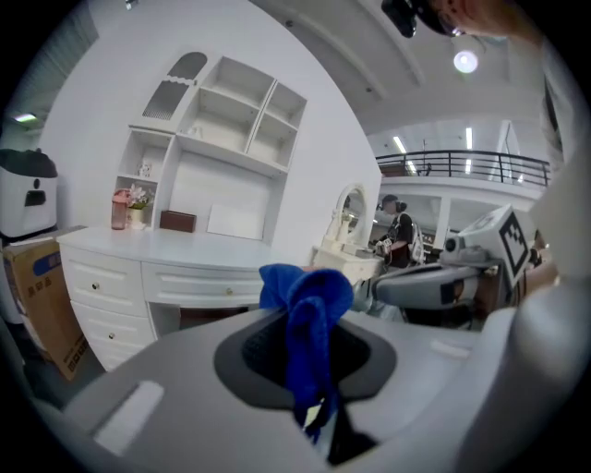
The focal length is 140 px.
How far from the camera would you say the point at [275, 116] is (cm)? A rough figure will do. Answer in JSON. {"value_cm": 74}
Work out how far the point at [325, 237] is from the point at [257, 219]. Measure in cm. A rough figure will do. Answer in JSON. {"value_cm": 77}
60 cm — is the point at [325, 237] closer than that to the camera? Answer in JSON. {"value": false}
